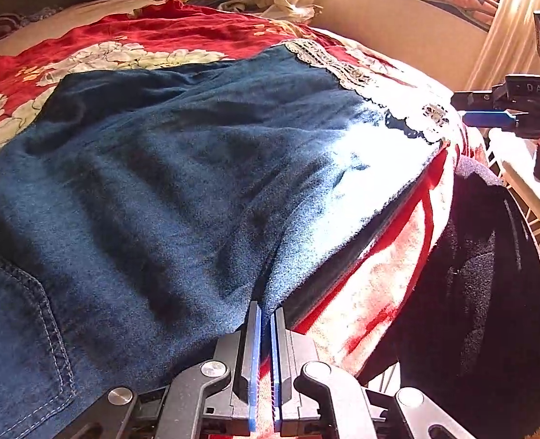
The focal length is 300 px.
With the spot at pixel 126,397 as zero, what's the depth of the spot at pixel 87,219, in centimetres? Return JSON.

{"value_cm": 7.0}

closer to camera: the spot at pixel 92,246 or the spot at pixel 46,89? Return JSON.

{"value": "spot at pixel 92,246"}

nearer the camera? the spot at pixel 438,83 or the spot at pixel 123,241
Return JSON.

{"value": "spot at pixel 123,241"}

